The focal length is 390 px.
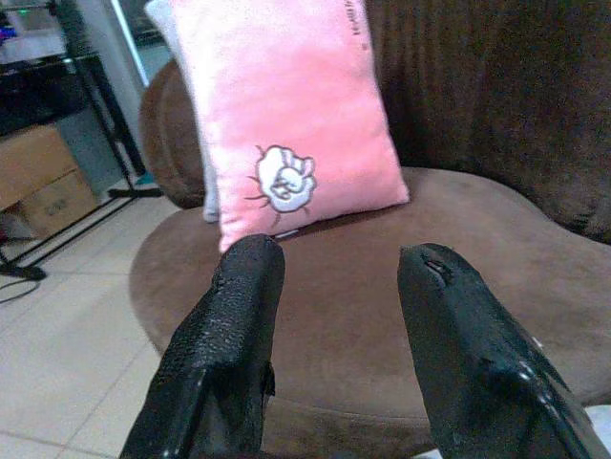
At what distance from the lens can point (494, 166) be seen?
24.72 inches

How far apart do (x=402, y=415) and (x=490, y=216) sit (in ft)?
0.976

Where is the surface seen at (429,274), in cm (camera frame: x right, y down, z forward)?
(2.5, 0.9, 8.1)

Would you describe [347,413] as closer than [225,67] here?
Yes

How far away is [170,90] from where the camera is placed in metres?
0.715

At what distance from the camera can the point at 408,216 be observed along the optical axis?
1.793ft

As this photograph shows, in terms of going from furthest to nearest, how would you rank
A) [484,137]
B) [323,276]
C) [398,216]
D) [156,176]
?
1. [156,176]
2. [484,137]
3. [398,216]
4. [323,276]

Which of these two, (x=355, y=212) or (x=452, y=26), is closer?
(x=355, y=212)

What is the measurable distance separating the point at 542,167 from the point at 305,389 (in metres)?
0.415

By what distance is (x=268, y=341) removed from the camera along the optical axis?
0.254 ft

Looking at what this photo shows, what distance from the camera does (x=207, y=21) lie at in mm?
487

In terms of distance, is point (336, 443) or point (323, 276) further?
point (323, 276)

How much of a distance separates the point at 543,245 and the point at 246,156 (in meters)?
0.373

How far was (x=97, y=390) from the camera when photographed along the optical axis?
2.994 feet

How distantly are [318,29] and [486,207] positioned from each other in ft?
1.082

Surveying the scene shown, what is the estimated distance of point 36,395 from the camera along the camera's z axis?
0.939m

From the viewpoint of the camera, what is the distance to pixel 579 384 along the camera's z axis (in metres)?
0.342

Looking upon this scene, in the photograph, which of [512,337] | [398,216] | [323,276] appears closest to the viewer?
[512,337]

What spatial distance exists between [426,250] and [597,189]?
18.23 inches

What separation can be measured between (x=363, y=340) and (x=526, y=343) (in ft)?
1.110

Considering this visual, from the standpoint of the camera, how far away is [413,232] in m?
0.506

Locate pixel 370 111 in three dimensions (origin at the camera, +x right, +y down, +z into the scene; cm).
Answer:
(8.3, -15.8, 52.9)

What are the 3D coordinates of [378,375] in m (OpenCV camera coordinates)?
(0.065, 0.137, 0.365)
